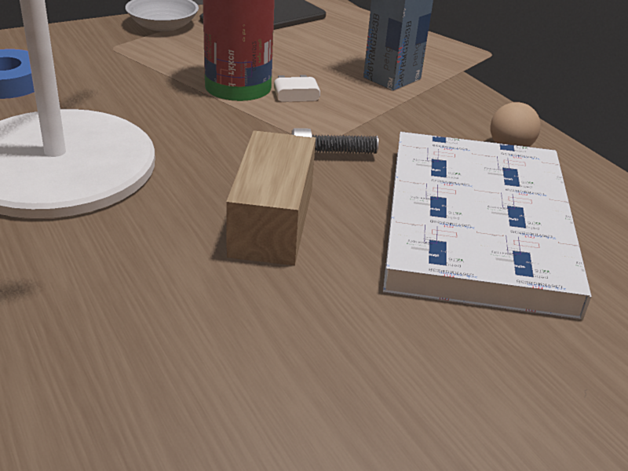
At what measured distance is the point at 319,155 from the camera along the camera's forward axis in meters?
0.661

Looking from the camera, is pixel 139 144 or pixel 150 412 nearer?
pixel 150 412

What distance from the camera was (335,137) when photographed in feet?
2.131

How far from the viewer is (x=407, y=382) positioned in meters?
0.452

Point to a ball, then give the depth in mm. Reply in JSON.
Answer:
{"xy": [515, 125], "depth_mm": 659}

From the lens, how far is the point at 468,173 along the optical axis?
61.0 centimetres

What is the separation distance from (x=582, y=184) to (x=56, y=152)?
1.405 feet

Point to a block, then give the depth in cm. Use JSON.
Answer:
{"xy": [270, 198], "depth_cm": 51.6}

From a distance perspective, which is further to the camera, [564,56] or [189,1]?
[564,56]

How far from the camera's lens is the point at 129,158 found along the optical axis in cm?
61.0

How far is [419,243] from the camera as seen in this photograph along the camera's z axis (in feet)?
1.737

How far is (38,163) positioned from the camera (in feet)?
1.955

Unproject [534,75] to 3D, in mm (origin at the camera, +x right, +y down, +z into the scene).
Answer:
(704, -509, 2465)

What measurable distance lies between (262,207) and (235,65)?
9.81 inches

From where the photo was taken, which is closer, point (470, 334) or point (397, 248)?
point (470, 334)

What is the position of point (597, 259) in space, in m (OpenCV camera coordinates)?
(0.206, 0.017, 0.563)

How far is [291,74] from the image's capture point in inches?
31.14

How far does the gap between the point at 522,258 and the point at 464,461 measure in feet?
0.545

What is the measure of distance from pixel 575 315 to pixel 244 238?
22.5 centimetres
